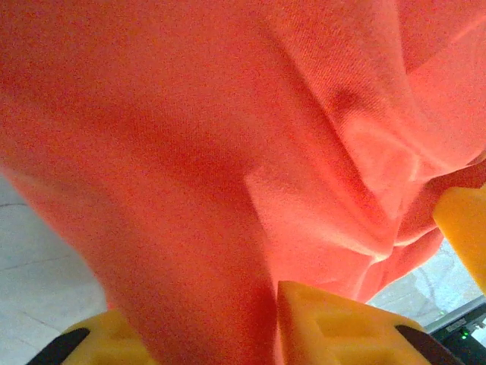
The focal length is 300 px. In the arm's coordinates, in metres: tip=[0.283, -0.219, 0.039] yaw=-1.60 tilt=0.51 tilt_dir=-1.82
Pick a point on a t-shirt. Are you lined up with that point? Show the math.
T-shirt: pixel (190, 175)
Where the gripper would land: (241, 296)
Offset right in the picture ≈ -0.009 m
Offset up in the picture ≈ 0.041 m
Picture right, in the arm's axes = (cos(yaw), sin(yaw)) = (cos(-1.60), sin(-1.60)) = (-0.029, -1.000)
Picture up, in the arm's axes = (-sin(yaw), cos(yaw)) = (1.000, -0.029)
Move = offset right × picture right + offset up × picture up = -0.009 × (-0.029, -1.000) + 0.041 × (1.000, -0.029) = (0.041, 0.008) m
Goal = tip + move = (0.283, -0.219) + (0.041, 0.008) = (0.324, -0.211) m
Length of the move = √(0.041² + 0.008²) = 0.042 m
Lined up (within 0.02 m)? 0.042 ≥ 0.02, so no
